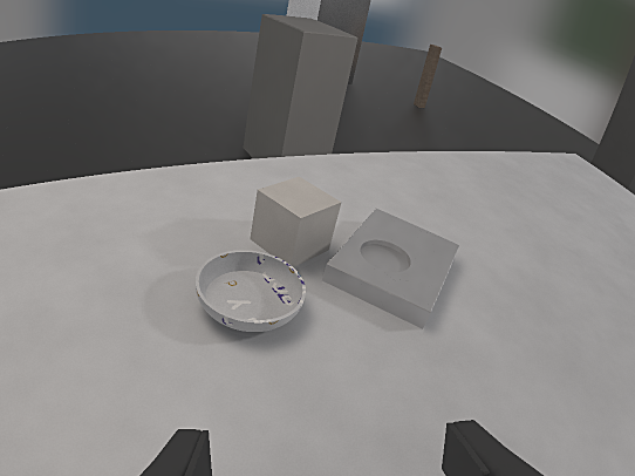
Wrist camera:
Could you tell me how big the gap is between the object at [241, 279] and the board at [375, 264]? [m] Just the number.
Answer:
0.022
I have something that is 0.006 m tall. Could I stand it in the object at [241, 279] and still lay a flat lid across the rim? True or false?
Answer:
True.
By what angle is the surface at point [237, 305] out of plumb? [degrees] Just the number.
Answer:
90
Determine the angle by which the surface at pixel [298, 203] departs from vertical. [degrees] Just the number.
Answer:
90
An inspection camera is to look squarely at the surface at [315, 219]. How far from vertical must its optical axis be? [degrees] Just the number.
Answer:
89
